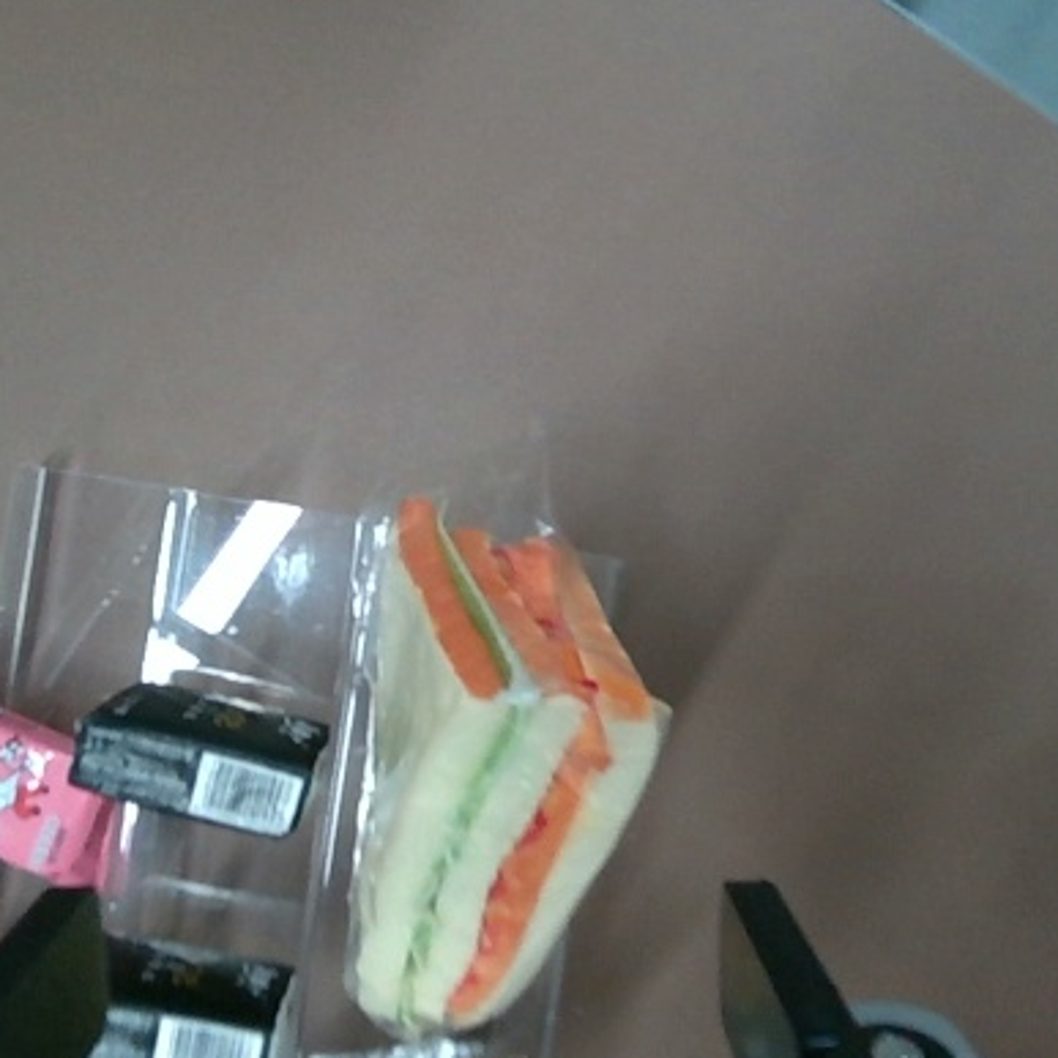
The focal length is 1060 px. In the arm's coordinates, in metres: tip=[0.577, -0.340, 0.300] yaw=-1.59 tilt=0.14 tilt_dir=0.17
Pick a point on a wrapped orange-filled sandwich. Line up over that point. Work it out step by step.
Wrapped orange-filled sandwich: pixel (498, 788)
Going straight down, the gripper lands at: (454, 783)
Error right in the picture ~ 0.010 m
Error up in the picture ~ -0.002 m
Picture right, in the arm's axes = (cos(yaw), sin(yaw)) = (cos(-1.59), sin(-1.59)) = (-0.019, -1.000)
Picture up, in the arm's axes = (-sin(yaw), cos(yaw)) = (1.000, -0.019)
Move = error right * picture right + error up * picture up = 0.010 * (-0.019, -1.000) + (-0.002) * (1.000, -0.019) = (-0.002, -0.010) m
New position = tip + move = (0.577, -0.340) + (-0.002, -0.010) = (0.575, -0.350) m
Distance to move = sqrt((-0.002)**2 + (-0.010)**2) = 0.010 m
Lined up before the move (within 0.02 m)? 0.010 < 0.02, so yes
